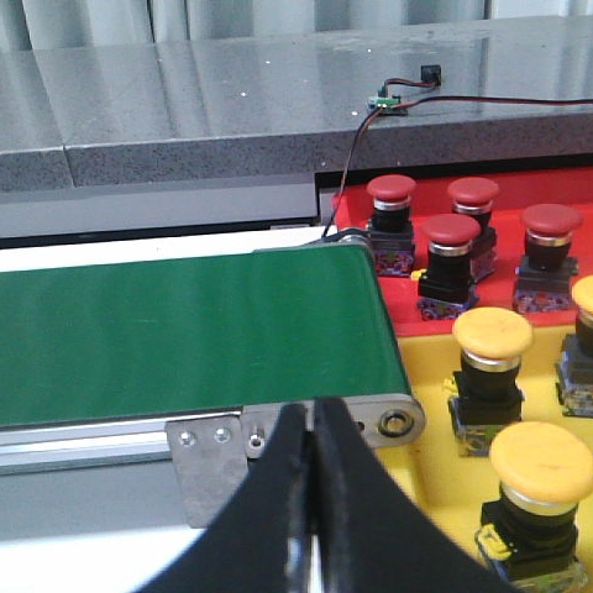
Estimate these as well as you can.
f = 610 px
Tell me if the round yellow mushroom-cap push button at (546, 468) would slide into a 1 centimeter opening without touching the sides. nope
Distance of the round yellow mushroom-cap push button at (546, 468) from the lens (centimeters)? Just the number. 22.3
